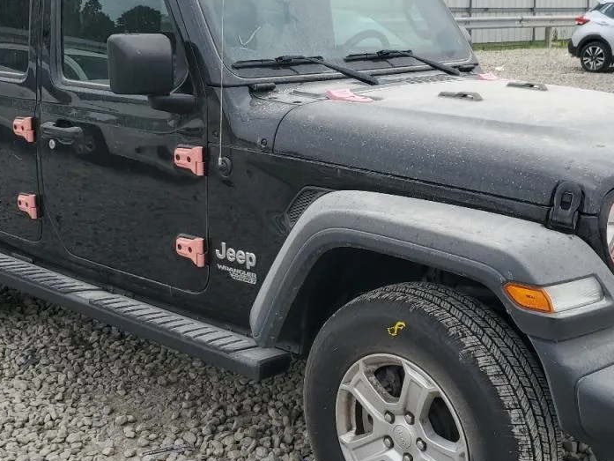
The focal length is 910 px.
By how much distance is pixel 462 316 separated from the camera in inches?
105

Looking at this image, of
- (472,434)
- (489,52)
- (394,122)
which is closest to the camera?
(472,434)

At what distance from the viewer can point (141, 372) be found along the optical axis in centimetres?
440

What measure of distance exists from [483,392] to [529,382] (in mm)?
153

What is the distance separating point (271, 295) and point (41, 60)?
5.66ft

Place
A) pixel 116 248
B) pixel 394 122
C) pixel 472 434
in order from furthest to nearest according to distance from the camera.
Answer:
1. pixel 116 248
2. pixel 394 122
3. pixel 472 434

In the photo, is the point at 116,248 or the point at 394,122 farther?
the point at 116,248

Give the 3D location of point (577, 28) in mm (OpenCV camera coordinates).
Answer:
(5481, -4089, 17988)

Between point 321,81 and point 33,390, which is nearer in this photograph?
point 321,81

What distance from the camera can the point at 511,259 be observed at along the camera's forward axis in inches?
97.0

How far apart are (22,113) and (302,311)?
1795 mm

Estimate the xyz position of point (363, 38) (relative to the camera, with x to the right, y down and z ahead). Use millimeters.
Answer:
(246, -836, 3913)

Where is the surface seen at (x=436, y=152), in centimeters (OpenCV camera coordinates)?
(42, -25, 288)

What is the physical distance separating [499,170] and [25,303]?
343cm

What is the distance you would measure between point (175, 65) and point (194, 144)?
1.01 ft

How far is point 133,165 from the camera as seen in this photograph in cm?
368

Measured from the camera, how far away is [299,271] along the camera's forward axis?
3000 mm

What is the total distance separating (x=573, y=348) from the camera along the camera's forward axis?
249 cm

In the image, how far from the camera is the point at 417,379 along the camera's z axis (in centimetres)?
273

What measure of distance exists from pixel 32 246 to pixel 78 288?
512mm

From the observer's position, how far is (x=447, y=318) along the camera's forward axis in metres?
2.65

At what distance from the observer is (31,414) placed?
4.05 meters

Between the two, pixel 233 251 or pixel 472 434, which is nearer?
pixel 472 434
